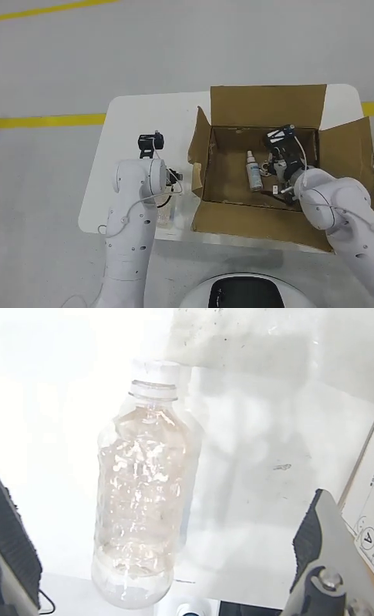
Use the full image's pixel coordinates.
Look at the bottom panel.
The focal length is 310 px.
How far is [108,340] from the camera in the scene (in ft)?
0.702

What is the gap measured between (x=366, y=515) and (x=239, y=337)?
0.146 metres

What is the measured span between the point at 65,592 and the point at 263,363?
1.185 m

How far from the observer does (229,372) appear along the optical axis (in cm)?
21.9

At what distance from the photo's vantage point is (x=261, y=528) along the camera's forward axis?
0.872 ft

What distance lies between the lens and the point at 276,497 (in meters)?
0.254

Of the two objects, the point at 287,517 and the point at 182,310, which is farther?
the point at 287,517

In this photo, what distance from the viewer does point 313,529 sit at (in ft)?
0.345

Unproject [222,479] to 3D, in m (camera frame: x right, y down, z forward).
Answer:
(0.029, 0.015, 0.250)

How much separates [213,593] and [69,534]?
0.151m

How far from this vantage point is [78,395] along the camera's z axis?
229 mm

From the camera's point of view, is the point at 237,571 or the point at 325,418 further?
the point at 237,571

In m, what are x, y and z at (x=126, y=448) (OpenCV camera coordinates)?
(-0.037, -0.008, 0.187)

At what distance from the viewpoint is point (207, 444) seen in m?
0.240

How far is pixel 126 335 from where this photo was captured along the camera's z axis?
21.2cm

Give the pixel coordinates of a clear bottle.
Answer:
(144, 469)

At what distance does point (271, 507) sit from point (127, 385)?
15.0 cm

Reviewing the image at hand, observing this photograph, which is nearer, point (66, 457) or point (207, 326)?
point (207, 326)
